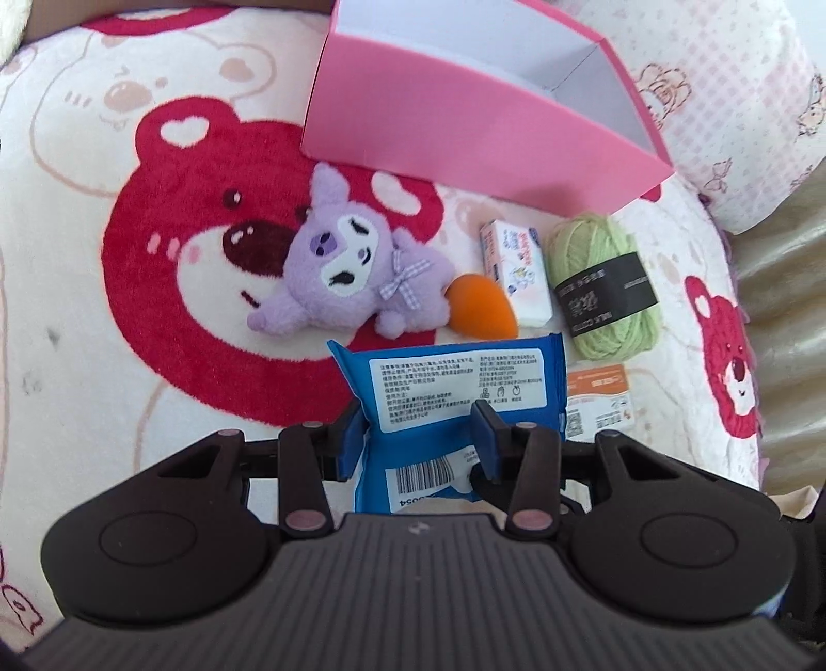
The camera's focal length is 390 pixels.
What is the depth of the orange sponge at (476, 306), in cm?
25.6
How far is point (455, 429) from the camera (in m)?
0.152
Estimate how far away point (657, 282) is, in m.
0.370
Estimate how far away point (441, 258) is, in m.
0.237
